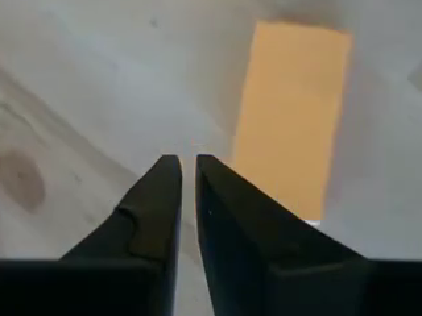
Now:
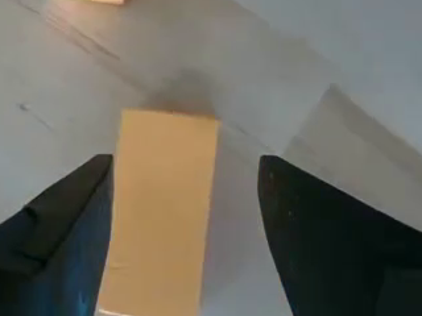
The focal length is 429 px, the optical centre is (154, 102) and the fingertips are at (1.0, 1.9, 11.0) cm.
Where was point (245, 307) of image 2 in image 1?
[368, 211]
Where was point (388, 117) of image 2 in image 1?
out of view
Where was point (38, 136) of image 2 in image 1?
[169, 50]
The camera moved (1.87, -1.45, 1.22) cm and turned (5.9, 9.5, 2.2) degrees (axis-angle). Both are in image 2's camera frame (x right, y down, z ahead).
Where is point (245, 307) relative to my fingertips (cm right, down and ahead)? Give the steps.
Same point in image 1: (368, 211)
Lens distortion: small
Corrected for the turn = (368, 211) rotated by (-5.9, -9.5, -2.2) degrees = (295, 244)
Parallax in y = 244 - 307 = -63 px
Pixels from centre = 244 - 102 = 142 px
Depth = (focal length · move down - pixels from centre · move ahead) / parallax = (429 · (-1.45) - 142 · 1.22) / (-63) = (-622.05 - 173.24) / (-63) = -795.29 / (-63) = 12.6 cm
Right of the camera = (x - centre x) · depth / focal length = (245 - 154) · 12.6 / 429 = 2.7 cm
Down from the camera = (y - centre y) · depth / focal length = (307 - 102) · 12.6 / 429 = 6.0 cm
Offset = (right, down, depth) - fingertips = (2.7, 6.0, 12.6) - (1.0, 1.9, 11.0) = (1.7, 4.1, 1.6) cm
Would the fingertips close on that exact spot? no
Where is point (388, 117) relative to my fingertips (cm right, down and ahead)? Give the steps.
Same point in image 1: out of view, so can't triangulate
Estimated depth ≈ 13.7 cm
Right of the camera = (x - centre x) · depth / focal length = (388 - 154) · 13.7 / 429 = 7.5 cm
Down from the camera = (y - centre y) · depth / focal length = (117 - 102) · 13.7 / 429 = 0.5 cm
Offset = (right, down, depth) - fingertips = (7.5, 0.5, 13.7) - (1.0, 1.9, 11.0) = (6.5, -1.4, 2.7) cm
Would the fingertips close on that exact spot? no
